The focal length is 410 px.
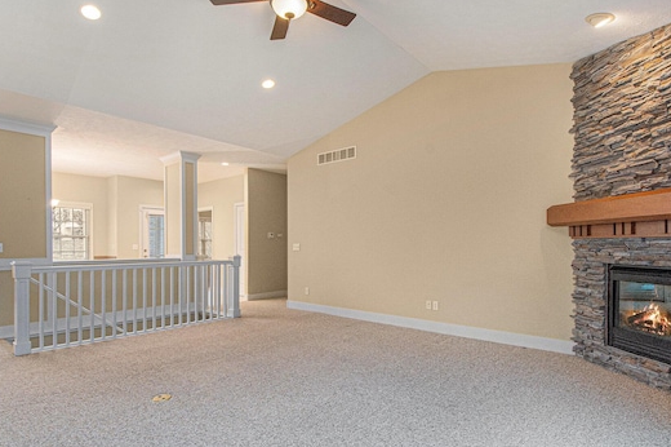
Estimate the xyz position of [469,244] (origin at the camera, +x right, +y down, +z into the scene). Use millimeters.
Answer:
(1626, 268, 5093)

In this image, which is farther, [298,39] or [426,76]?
[426,76]

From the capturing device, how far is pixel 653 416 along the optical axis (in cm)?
283

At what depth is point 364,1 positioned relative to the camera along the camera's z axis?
388 cm

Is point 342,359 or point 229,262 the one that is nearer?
point 342,359

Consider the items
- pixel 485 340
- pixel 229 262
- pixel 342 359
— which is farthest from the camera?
pixel 229 262

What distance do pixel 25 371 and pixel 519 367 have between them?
4.50 meters

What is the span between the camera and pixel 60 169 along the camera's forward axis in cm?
797

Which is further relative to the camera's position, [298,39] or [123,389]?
[298,39]

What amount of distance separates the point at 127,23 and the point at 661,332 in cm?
533

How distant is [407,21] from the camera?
13.4ft

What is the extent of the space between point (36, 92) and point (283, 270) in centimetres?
562

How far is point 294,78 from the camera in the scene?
4.98 m

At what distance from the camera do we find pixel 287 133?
6305 millimetres

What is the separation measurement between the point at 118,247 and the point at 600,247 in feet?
28.9

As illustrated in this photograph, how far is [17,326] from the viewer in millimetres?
3905

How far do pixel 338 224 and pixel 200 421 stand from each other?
13.8ft

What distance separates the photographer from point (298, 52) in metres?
4.54

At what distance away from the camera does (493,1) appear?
11.5 ft

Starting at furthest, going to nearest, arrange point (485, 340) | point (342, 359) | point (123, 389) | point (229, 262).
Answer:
1. point (229, 262)
2. point (485, 340)
3. point (342, 359)
4. point (123, 389)

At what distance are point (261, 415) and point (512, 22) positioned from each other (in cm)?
387

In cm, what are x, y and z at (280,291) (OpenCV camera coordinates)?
(-121, 148, 875)

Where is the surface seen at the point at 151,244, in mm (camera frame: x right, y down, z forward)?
(-4406, 513, 9442)
